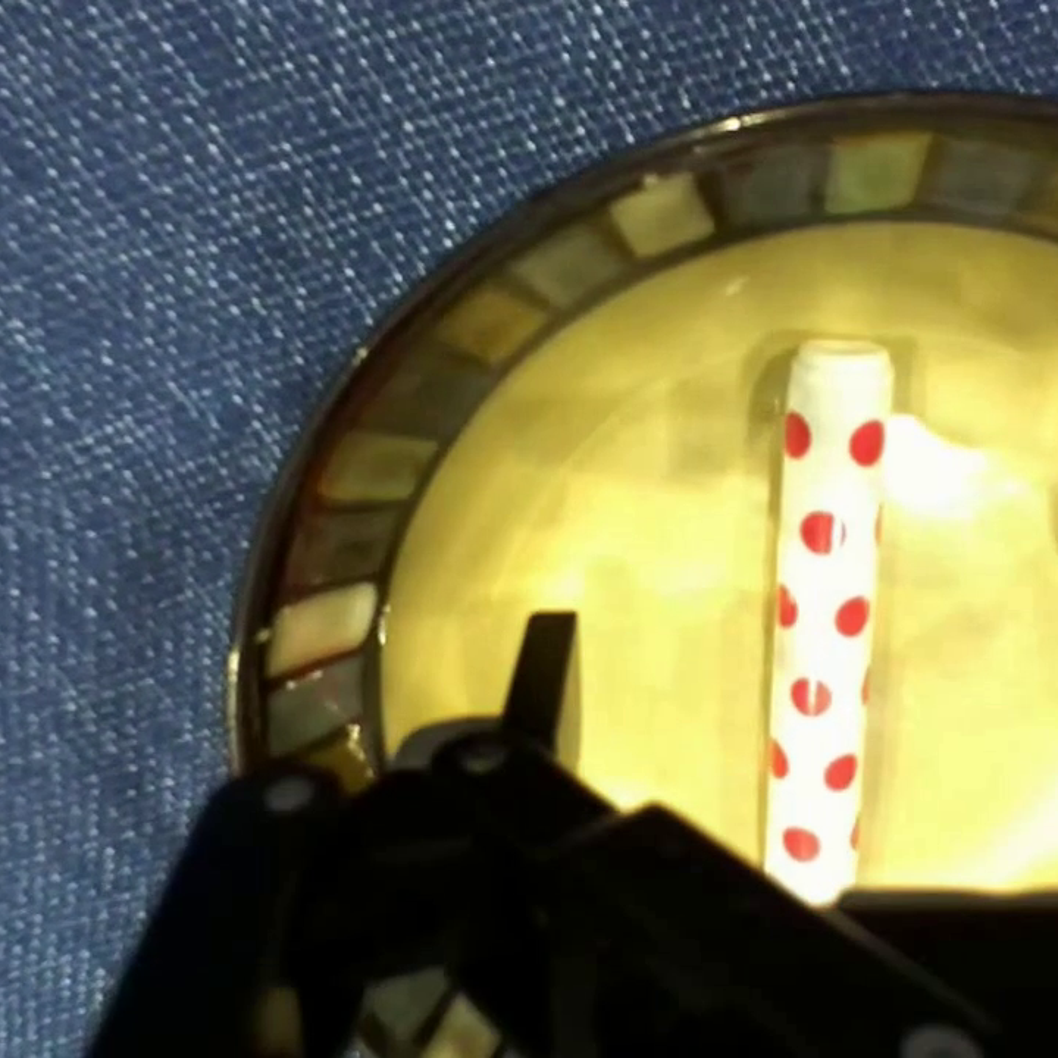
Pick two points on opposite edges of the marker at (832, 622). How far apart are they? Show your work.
Physical span ≈ 1.8 cm
Edge pixels: (774, 618), (874, 626)
Apparent span = sqrt((874 - 774)^2 + (626 - 618)^2) = 100 px
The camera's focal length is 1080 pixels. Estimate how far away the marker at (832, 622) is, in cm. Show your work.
Distance = focal length * physical span / apparent span = 1080 * 1.8 / 100 = 19.4 cm
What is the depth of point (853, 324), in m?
0.18
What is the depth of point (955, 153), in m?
0.13
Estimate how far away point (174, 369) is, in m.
0.20
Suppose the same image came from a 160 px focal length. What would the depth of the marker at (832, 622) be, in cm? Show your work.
Distance = focal length * physical span / apparent span = 160 * 1.8 / 100 = 2.9 cm
